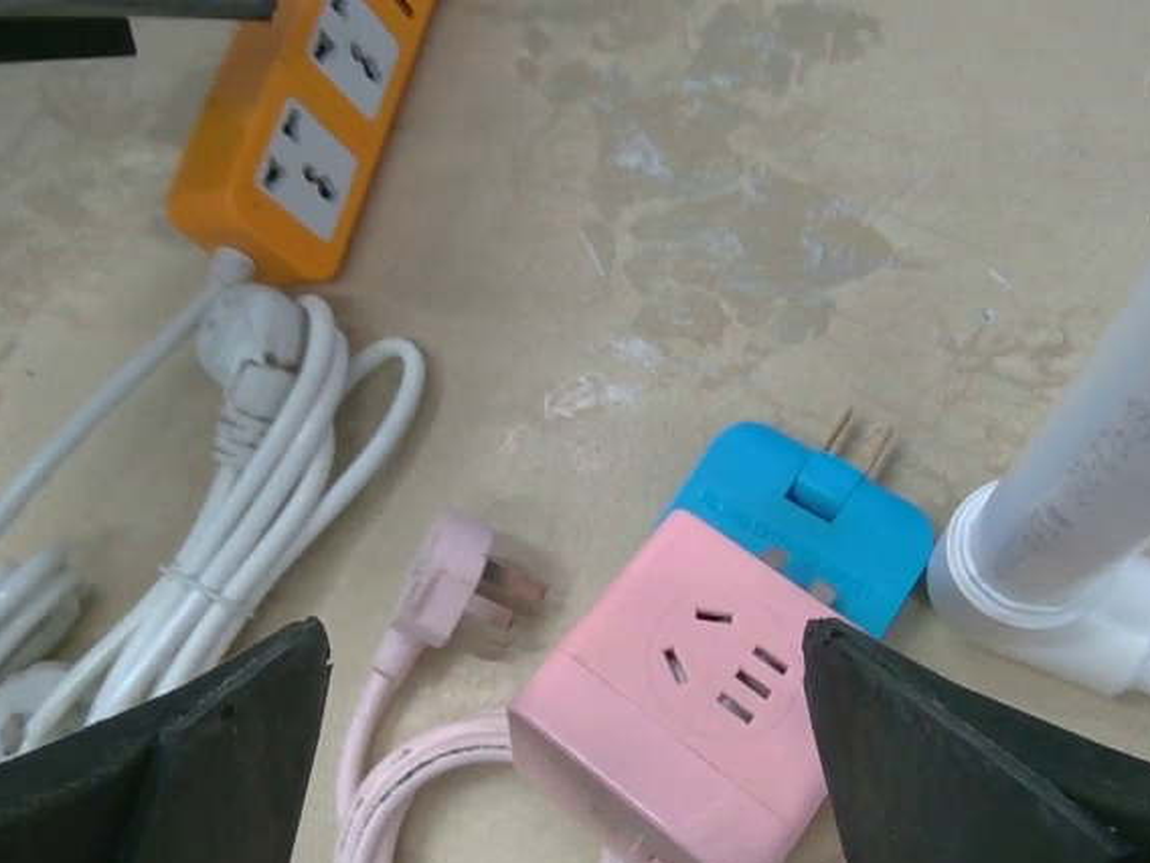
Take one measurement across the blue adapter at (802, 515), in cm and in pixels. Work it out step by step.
Physical size ≈ 6.3 cm
Endpoints: (702, 458), (916, 581)
Size in the image = √((916 - 702)² + (581 - 458)²) = 247 px
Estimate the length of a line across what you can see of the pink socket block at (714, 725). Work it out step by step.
Physical size ≈ 5.7 cm
Endpoints: (585, 617), (814, 810)
Size in the image = √((814 - 585)² + (810 - 617)²) = 299 px
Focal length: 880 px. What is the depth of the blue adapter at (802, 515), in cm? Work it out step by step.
Distance = focal length · physical size / size in the image = 880 · 6.3 / 247 = 22.4 cm
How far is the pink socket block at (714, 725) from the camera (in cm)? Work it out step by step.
Distance = focal length · physical size / size in the image = 880 · 5.7 / 299 = 16.8 cm
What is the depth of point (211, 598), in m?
0.251
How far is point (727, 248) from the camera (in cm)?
27.7
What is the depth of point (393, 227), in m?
0.312
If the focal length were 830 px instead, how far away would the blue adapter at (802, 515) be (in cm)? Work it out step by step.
Distance = focal length · physical size / size in the image = 830 · 6.3 / 247 = 21.2 cm
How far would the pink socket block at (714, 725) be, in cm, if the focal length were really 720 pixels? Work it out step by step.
Distance = focal length · physical size / size in the image = 720 · 5.7 / 299 = 13.7 cm
